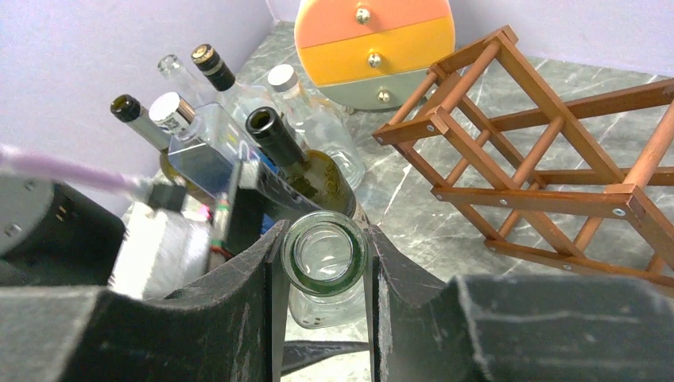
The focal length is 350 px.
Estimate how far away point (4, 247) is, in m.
0.163
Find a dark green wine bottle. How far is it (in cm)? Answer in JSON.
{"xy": [310, 170], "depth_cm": 35.2}
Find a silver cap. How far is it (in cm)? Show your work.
Position in the image: (281, 77)
Edge pixels: (269, 84), (295, 71)
Apparent size = sqrt((295 - 269)^2 + (84 - 71)^2) = 29 px
Physical size ≈ 3.4 cm
Depth = focal length * physical size / apparent size = 350 * 3.4 / 29 = 41.0 cm
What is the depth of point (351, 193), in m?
0.407
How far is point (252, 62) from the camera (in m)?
0.832
